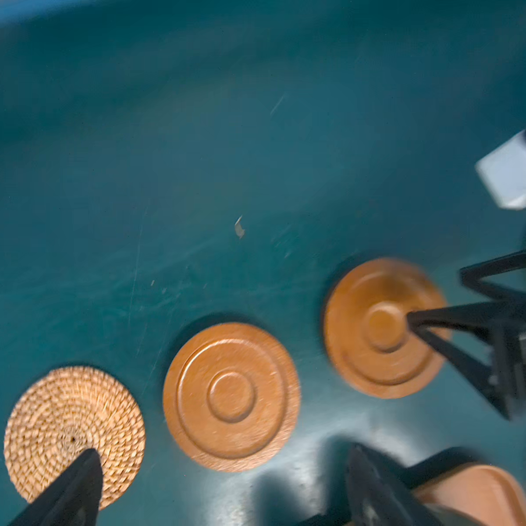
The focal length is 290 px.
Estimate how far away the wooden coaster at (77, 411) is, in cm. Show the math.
Physical size: about 10.9 cm
Edges: (6, 429), (144, 443)
Size in pixels = sqrt((144 - 6)^2 + (443 - 429)^2) = 139 px
Depth = focal length * physical size / size in pixels = 290 * 10.9 / 139 = 22.7 cm
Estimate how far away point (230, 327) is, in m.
0.247
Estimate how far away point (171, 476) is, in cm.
24.1
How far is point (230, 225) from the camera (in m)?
0.258
